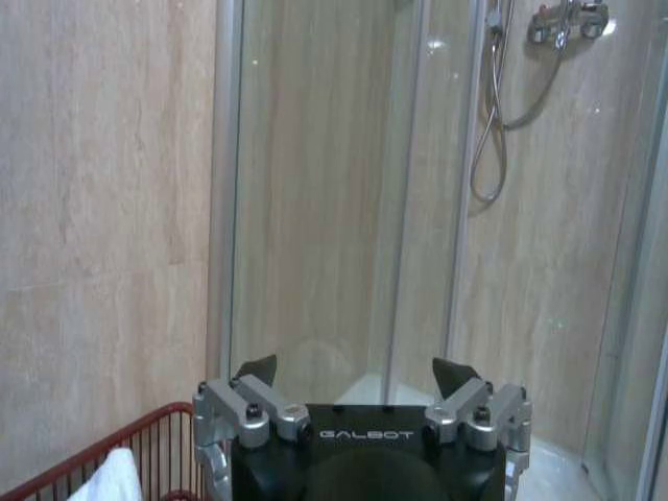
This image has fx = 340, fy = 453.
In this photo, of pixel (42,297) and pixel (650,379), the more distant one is pixel (650,379).
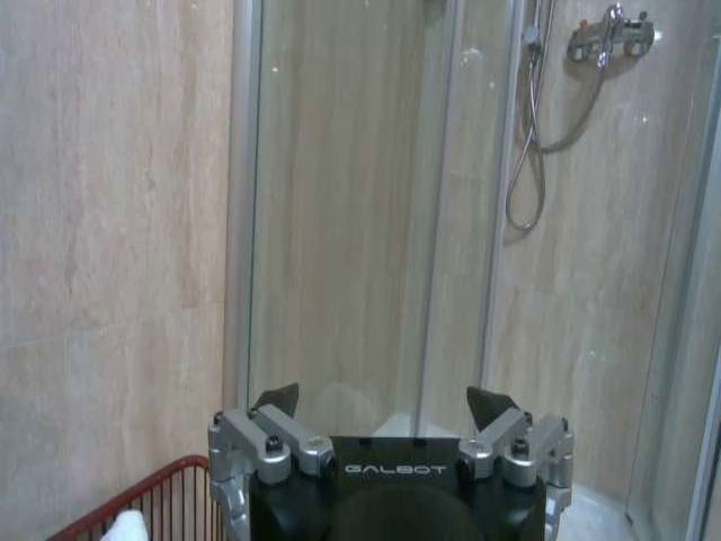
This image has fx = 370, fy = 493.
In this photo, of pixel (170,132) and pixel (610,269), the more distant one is pixel (610,269).
